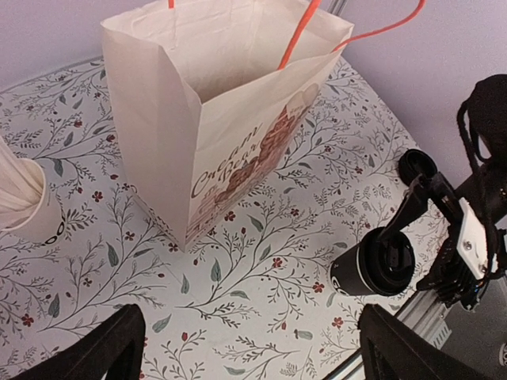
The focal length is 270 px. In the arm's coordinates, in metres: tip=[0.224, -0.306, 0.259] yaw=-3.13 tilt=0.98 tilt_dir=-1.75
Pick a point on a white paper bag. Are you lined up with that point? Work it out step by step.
White paper bag: at (208, 115)
Spot straight below the gripper: (196, 321)
Offset right in the picture ≈ -0.024 m (measured in the arm's xy plane; from this camera angle, the point appears right of the landing spot)
Offset up in the picture ≈ 0.094 m
Picture right, in the arm's axes = (cos(yaw), sin(yaw)) = (cos(-3.13), sin(-3.13)) = (-1.000, -0.012)
Picture up, in the arm's axes = (-sin(yaw), cos(yaw)) = (0.012, -1.000)
Move = offset right * picture right + offset up * picture up = -0.024 * (-1.000, -0.012) + 0.094 * (0.012, -1.000) = (0.025, -0.094) m
Target = tip + move = (0.224, -0.306) + (0.025, -0.094) = (0.249, -0.400) m
Length of the move = sqrt(0.025^2 + (-0.094)^2) = 0.097 m
Lined up (within 0.02 m)? 0.097 >= 0.02, so no
